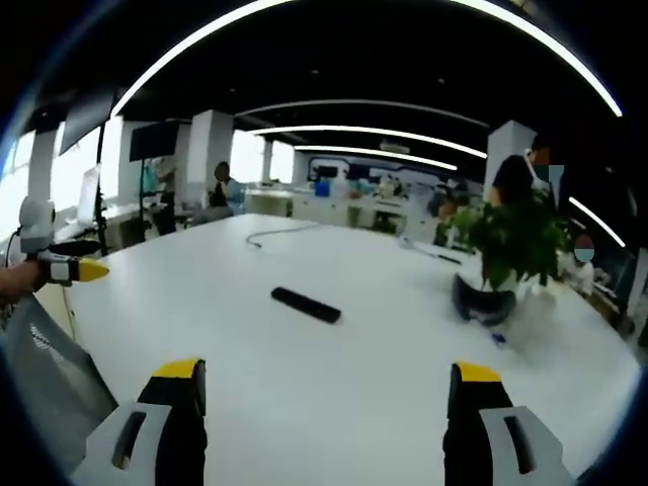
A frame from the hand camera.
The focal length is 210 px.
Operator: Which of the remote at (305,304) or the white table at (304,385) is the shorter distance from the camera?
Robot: The white table
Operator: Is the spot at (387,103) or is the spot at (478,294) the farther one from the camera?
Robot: The spot at (387,103)
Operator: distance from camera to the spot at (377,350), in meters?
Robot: 0.310 metres
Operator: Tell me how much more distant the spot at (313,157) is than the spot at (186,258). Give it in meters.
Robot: 4.764 metres
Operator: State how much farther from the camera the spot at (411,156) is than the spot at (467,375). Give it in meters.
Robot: 4.585 metres
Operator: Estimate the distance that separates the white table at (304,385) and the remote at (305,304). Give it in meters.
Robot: 0.181 metres
